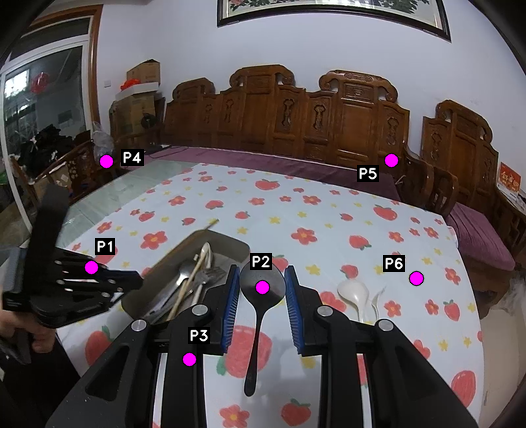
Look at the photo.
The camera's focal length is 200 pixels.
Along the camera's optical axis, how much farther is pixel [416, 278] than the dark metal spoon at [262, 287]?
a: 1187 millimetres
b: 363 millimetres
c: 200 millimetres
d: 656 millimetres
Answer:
c
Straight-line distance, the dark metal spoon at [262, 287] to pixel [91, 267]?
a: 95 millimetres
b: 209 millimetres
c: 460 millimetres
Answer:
b
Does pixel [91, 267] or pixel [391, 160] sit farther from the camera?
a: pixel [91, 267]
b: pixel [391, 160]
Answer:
b
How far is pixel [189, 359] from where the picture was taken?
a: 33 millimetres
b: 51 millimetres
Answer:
b
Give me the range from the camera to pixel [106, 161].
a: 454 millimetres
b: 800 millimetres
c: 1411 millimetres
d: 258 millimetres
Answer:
c
